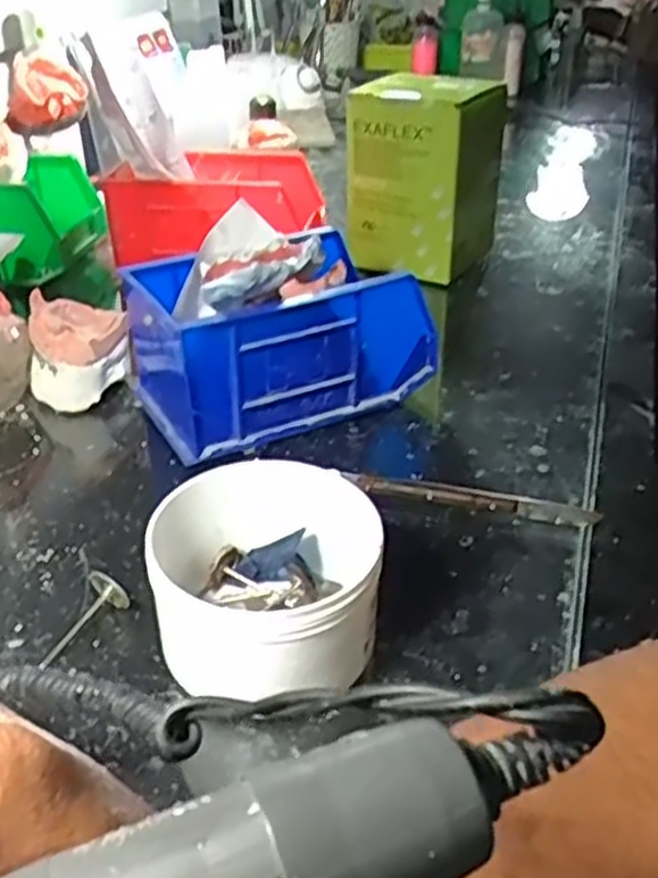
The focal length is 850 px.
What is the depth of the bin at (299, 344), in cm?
53.7
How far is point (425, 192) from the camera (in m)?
0.68
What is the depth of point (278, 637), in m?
0.32
